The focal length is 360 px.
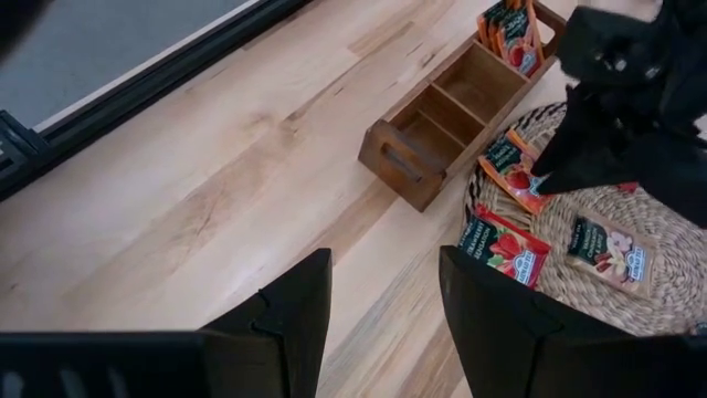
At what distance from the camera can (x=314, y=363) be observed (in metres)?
0.08

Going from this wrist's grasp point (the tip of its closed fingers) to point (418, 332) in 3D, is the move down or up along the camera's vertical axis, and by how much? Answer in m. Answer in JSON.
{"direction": "down", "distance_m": 0.084}

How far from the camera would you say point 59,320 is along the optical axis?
251 millimetres

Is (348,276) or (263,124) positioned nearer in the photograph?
(348,276)

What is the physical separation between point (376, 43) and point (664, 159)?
29.4cm

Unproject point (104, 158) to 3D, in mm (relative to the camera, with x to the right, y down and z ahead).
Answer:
(-213, -37, 301)

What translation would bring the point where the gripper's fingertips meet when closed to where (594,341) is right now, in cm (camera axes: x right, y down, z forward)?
(2.2, 0.0, -6.2)

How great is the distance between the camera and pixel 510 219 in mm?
328

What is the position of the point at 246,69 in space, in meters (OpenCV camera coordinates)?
(-0.110, -0.135, 0.359)

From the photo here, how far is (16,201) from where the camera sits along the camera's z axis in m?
0.28

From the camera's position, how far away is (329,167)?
1.083 ft

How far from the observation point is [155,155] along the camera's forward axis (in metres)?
0.31

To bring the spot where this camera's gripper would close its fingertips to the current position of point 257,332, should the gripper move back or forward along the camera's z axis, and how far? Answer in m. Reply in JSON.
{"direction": "back", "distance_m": 0.050}

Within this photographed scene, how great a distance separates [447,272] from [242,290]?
0.716 ft

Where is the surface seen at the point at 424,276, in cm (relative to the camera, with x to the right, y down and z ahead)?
(5.8, 6.3, 30.3)

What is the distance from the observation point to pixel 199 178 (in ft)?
1.01

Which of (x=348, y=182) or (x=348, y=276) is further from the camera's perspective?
(x=348, y=182)

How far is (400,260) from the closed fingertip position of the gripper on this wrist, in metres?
0.20

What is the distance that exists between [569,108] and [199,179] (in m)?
0.32

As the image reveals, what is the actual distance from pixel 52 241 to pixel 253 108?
0.634ft

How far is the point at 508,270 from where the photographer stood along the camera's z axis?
0.30 m

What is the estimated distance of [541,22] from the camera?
390 mm

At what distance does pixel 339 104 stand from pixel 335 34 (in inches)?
3.74

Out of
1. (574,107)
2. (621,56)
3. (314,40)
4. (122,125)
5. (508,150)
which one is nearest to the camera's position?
(621,56)

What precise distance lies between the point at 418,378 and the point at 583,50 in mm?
253

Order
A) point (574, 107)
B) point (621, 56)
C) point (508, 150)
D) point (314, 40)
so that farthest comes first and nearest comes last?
point (314, 40) > point (508, 150) > point (574, 107) > point (621, 56)
